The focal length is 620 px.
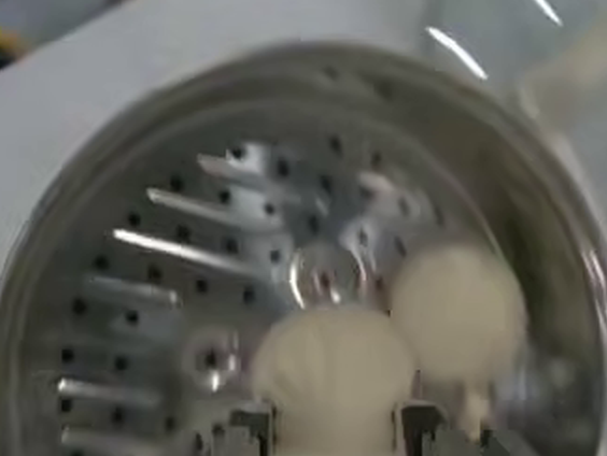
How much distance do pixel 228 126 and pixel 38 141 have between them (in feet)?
0.589

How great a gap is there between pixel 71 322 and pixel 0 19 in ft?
2.528

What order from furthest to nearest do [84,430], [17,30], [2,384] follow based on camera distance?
[17,30] → [84,430] → [2,384]

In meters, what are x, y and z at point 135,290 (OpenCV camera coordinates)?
(-0.081, 0.030, 0.296)

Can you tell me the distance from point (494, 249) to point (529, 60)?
29.5 cm

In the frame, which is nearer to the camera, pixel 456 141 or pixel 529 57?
pixel 456 141

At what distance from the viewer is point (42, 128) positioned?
42.9 centimetres

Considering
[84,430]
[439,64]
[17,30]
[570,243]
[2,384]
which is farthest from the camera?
[17,30]

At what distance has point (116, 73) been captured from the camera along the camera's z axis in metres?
0.450

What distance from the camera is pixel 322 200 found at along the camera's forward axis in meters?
0.334

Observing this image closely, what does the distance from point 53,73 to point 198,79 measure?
238mm

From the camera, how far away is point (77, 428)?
0.280 m

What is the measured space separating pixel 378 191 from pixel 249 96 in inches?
3.60

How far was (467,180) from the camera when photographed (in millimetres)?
343

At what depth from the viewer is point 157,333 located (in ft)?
0.978

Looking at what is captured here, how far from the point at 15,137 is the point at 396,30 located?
313 mm

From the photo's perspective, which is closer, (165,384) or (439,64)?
(165,384)

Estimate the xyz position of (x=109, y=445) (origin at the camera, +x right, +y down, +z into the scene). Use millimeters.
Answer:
(-92, 103, 285)

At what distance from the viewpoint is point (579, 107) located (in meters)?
0.593

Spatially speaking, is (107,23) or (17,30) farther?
(17,30)

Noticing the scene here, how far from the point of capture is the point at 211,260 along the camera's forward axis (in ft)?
1.021

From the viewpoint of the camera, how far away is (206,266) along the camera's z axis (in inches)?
12.20

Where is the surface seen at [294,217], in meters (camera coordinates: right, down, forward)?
(-0.005, -0.005, 0.328)
